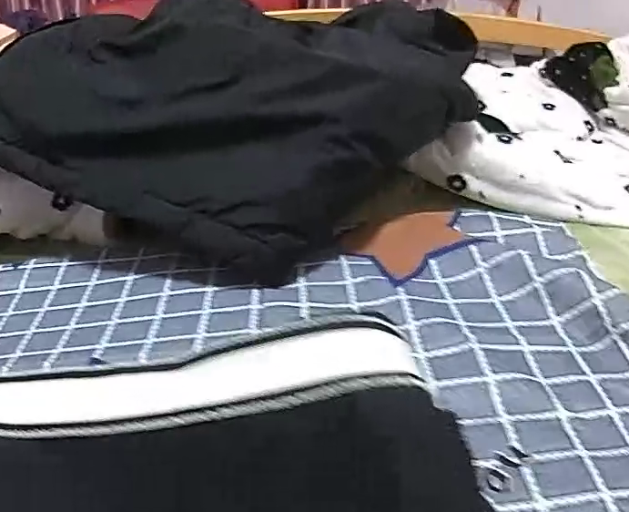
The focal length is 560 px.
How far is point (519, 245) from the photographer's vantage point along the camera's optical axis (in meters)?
0.529

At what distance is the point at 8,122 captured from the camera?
1.816 feet

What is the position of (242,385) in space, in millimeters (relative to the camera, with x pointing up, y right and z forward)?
(-62, -35, 264)

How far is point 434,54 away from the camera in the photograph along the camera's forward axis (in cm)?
78.1

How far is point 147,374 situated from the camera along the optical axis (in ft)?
0.928

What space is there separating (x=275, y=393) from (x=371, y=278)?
274 millimetres

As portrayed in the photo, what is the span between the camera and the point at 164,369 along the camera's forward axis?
0.284 metres

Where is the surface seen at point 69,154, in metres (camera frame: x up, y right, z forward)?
(0.117, -0.246, 0.541)

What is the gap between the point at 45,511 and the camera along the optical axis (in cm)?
22.8

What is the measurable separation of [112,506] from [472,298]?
35.6 cm

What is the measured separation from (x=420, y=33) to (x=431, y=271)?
46.0cm

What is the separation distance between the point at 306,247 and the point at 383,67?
0.215 metres

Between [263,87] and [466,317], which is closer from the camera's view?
[466,317]

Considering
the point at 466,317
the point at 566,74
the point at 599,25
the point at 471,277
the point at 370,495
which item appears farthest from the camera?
the point at 599,25

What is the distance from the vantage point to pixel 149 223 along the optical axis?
1.684 ft

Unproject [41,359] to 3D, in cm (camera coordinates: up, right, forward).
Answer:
(-7.7, -23.0, 43.0)

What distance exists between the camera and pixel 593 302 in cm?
42.8

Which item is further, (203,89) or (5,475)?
(203,89)

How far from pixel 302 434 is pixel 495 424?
156 mm

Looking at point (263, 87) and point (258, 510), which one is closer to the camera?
point (258, 510)

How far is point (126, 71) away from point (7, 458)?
460 mm

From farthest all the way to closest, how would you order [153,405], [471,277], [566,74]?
[566,74] > [471,277] > [153,405]

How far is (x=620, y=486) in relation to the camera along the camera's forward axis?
0.275m
